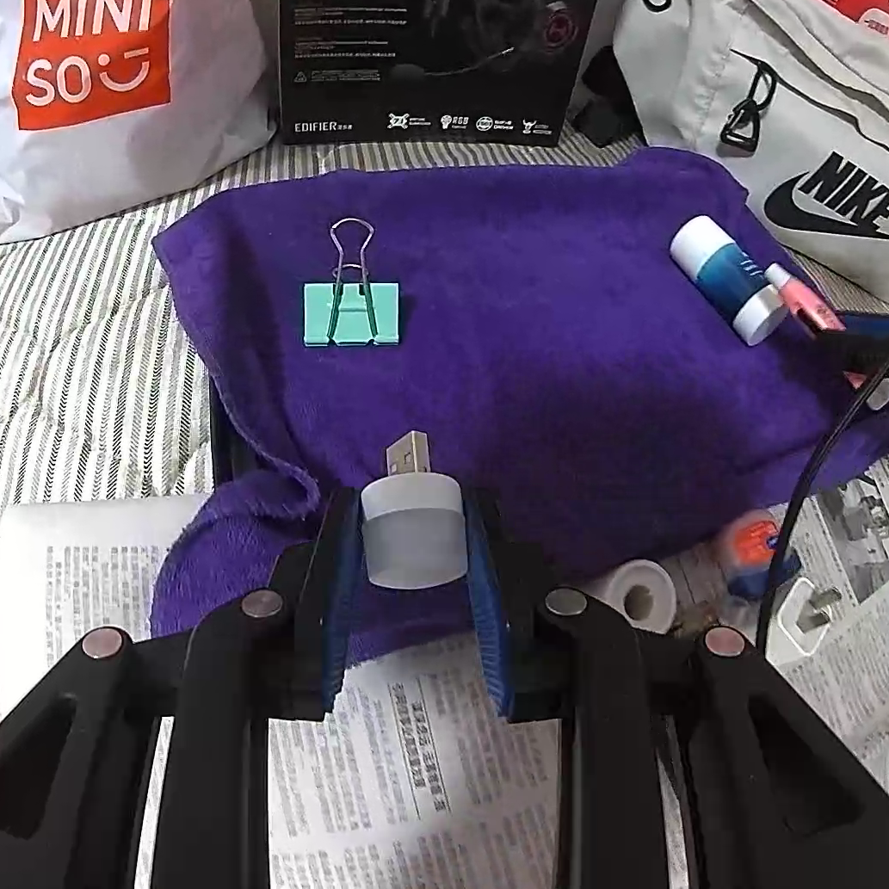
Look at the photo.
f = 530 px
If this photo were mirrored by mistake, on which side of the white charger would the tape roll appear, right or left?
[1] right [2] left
[1] right
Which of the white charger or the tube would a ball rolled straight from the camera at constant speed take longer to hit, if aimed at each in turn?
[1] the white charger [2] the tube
[2] the tube
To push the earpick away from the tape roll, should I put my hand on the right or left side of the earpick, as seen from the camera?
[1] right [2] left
[2] left
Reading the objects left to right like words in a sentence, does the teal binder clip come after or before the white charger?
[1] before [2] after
[1] before
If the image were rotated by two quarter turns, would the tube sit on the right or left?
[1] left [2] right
[1] left
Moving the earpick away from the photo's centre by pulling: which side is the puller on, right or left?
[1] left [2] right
[2] right
